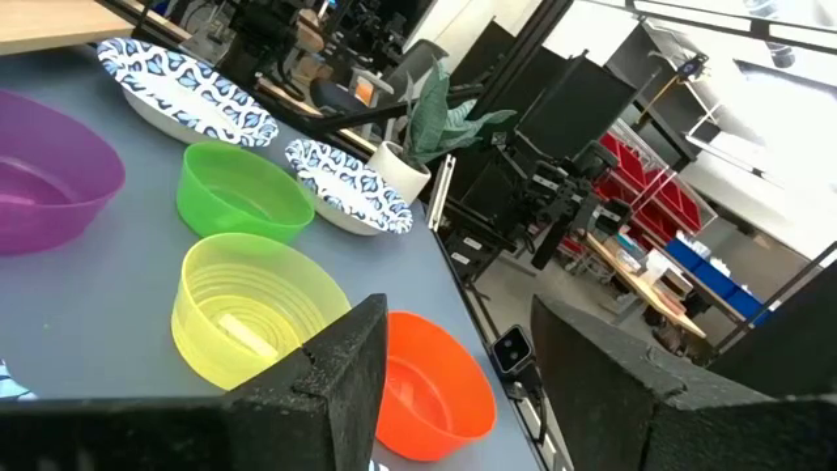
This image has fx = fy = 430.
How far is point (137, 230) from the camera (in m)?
0.312
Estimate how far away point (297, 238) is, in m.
0.431
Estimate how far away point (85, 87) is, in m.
0.415
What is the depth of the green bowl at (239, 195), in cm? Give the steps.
Physical span ≈ 11.3 cm
Edge pixels: (179, 186), (308, 196)
Span in the image = √((308 - 179)² + (196 - 186)²) = 129 px
Distance from the camera = focal length · physical span / span in the image = 430 · 11.3 / 129 = 37.7 cm
